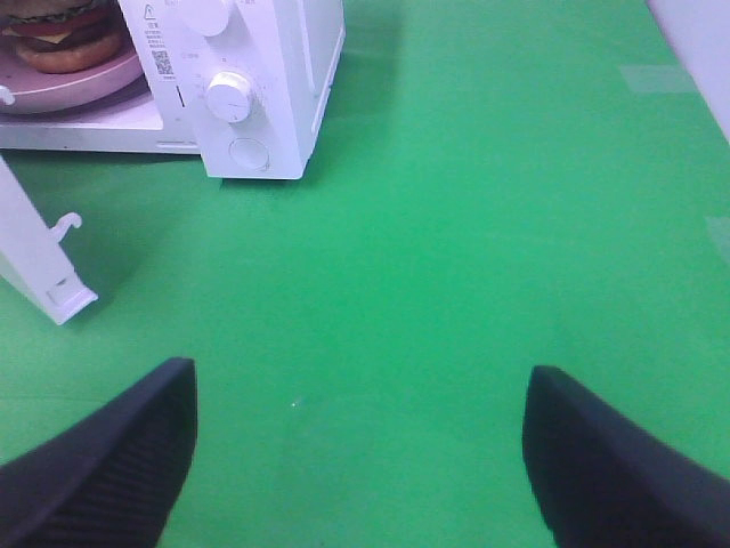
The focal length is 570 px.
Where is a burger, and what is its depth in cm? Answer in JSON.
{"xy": [62, 37], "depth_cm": 51.5}
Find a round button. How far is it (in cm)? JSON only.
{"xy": [249, 153], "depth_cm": 50.8}
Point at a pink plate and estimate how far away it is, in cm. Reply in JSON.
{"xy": [39, 91], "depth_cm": 51.0}
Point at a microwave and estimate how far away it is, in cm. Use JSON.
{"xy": [224, 80], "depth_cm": 44.5}
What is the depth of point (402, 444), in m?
0.372
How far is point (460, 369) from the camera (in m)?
0.406
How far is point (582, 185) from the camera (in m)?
0.528
